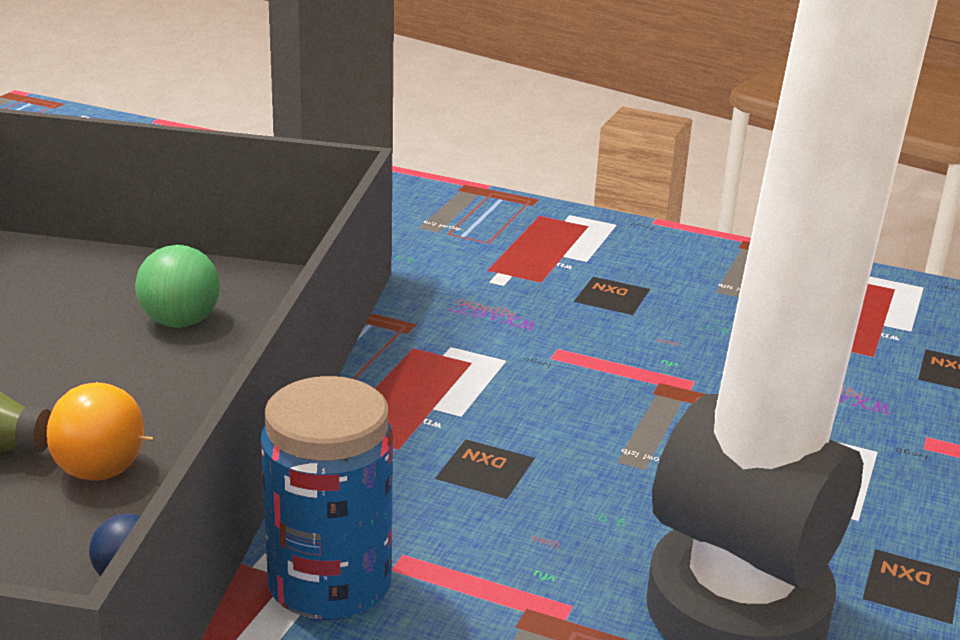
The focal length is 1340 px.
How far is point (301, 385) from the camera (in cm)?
77.9
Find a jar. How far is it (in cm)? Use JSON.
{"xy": [328, 497], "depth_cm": 74.6}
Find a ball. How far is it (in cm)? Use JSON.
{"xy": [177, 286], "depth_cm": 105.0}
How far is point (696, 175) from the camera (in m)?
3.179
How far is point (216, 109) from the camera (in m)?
3.442
